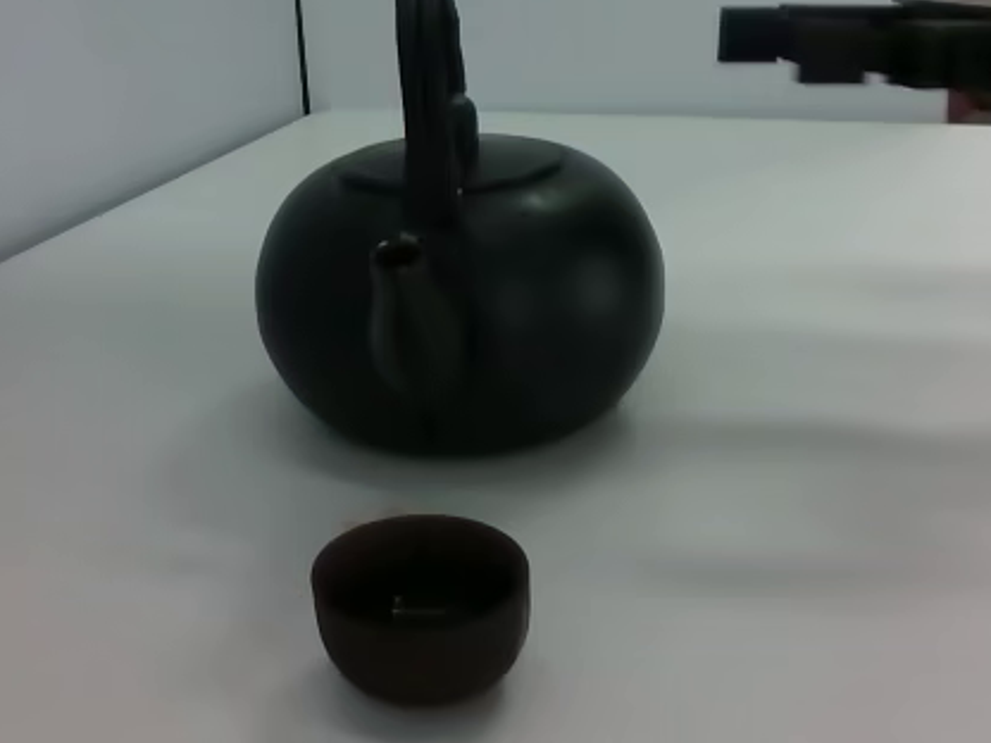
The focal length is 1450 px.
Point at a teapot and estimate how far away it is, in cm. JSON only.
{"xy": [463, 286], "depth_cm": 42.5}
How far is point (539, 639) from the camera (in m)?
0.364
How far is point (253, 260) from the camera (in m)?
0.689
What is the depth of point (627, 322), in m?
0.448
